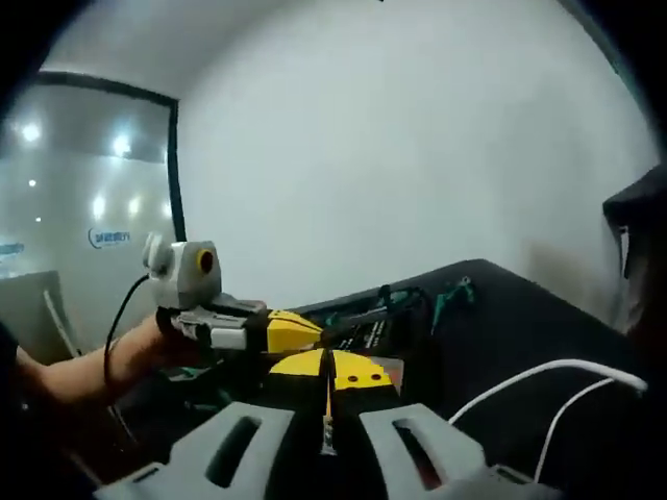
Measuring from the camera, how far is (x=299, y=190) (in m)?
0.76

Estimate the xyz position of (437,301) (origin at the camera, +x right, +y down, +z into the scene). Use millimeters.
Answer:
(181, 90, 338)

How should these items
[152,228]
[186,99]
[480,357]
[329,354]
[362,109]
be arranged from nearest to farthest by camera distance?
[329,354] → [480,357] → [362,109] → [152,228] → [186,99]

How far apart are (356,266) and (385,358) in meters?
0.52

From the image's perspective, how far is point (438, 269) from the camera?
0.59 metres

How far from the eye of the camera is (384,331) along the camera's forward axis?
26.8cm

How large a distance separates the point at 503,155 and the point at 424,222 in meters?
0.36

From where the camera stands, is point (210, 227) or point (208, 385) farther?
point (210, 227)

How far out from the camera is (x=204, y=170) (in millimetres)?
945

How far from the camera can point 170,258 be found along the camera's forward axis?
0.544 feet

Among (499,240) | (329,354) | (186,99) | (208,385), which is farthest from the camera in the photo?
(186,99)

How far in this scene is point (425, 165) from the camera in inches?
23.48

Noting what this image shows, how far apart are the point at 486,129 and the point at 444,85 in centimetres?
20.6

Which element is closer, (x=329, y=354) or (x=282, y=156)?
(x=329, y=354)

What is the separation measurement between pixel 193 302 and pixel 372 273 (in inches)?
23.07

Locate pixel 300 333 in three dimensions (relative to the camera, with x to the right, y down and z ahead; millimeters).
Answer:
(-26, 74, 182)

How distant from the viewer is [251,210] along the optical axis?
0.85m

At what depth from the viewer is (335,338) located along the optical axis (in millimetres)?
302

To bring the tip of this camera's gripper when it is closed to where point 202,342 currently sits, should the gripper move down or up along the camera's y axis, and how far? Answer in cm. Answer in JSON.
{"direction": "down", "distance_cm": 2.8}

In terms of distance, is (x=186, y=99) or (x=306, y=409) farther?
(x=186, y=99)

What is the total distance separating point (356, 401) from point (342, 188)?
689 millimetres

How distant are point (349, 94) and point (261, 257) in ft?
2.35

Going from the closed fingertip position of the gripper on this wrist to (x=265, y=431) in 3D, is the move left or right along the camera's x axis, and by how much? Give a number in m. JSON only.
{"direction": "left", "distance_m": 0.030}

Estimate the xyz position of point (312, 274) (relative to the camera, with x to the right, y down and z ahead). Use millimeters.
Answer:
(-67, 90, 778)

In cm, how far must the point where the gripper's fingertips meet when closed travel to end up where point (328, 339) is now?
19.6

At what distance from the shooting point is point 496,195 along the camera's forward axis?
1.713 feet

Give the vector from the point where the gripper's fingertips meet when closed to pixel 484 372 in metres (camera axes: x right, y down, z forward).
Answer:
(0.123, 0.053, 0.009)
